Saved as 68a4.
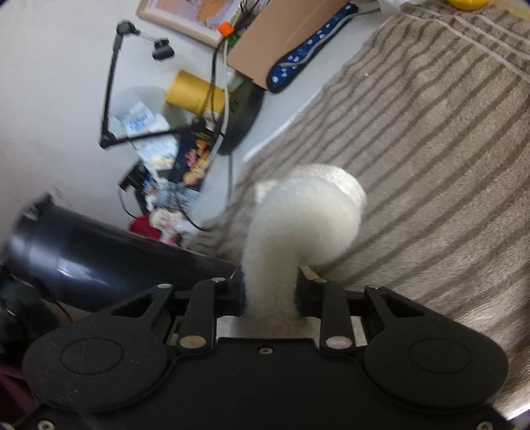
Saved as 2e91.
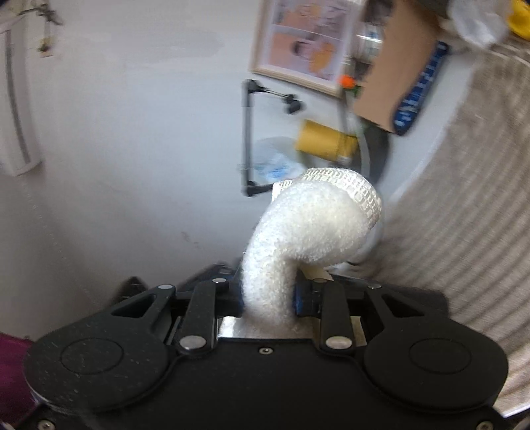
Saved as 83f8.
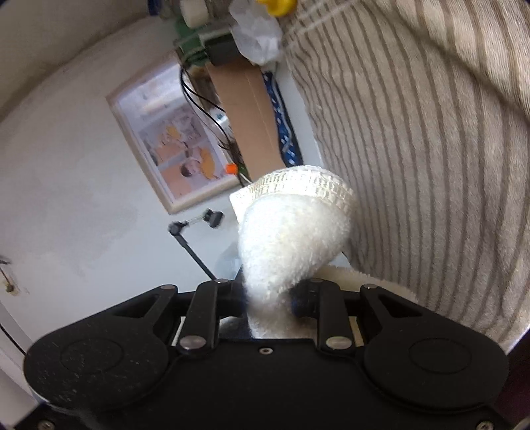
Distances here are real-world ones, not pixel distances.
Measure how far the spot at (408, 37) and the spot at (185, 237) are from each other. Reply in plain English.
Approximately 26.9 inches.
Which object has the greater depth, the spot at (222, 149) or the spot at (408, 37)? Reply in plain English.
The spot at (222, 149) is further away.
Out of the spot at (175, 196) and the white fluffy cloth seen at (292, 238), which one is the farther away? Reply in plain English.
The spot at (175, 196) lies farther out.
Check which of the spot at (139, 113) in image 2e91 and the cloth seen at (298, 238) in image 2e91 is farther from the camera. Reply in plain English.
The spot at (139, 113) in image 2e91, I'd say.
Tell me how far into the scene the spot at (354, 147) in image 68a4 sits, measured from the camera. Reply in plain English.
The spot at (354, 147) in image 68a4 sits about 7.3 inches away.
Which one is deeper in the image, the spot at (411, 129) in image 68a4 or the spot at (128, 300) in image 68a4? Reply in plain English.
The spot at (411, 129) in image 68a4, I'd say.
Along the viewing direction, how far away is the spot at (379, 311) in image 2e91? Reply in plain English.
2.6 inches, roughly.
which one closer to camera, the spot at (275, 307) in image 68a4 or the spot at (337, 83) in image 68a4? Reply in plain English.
The spot at (275, 307) in image 68a4 is the nearer one.
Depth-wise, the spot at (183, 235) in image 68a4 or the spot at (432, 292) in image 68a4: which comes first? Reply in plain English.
I'd say the spot at (432, 292) in image 68a4.
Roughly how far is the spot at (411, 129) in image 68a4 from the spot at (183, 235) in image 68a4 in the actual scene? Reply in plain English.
That's roughly 17.0 inches.
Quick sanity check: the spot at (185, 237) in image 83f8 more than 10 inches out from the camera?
yes
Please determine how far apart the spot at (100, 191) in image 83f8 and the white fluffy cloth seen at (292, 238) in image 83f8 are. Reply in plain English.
Around 26.5 inches, point to point.
